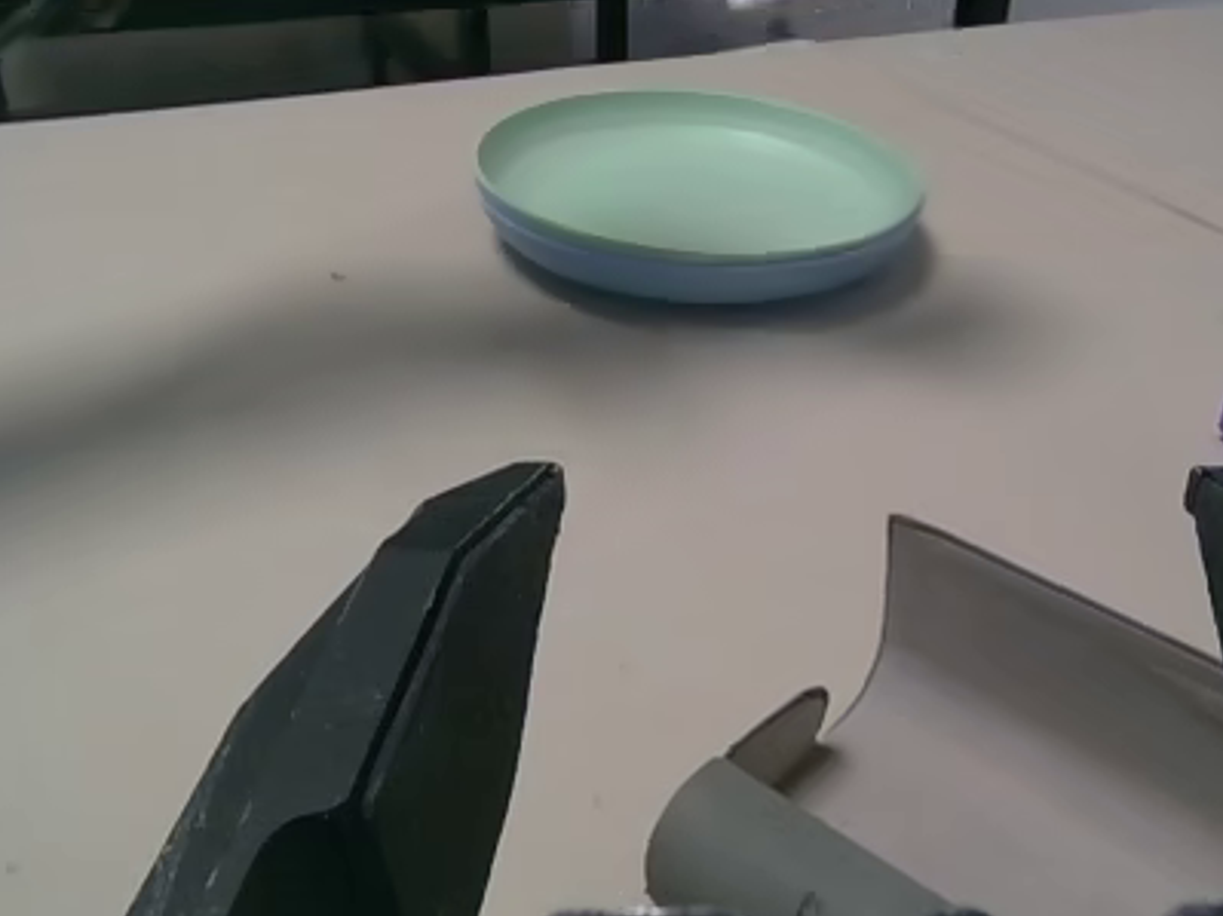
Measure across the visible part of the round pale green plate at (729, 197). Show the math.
Physical span ≈ 18.2 cm
Edges: (479, 197), (924, 197)
Apparent span = 924 − 479 = 445 px
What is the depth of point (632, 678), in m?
0.29
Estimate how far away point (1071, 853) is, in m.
0.25
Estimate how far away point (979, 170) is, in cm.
62.9
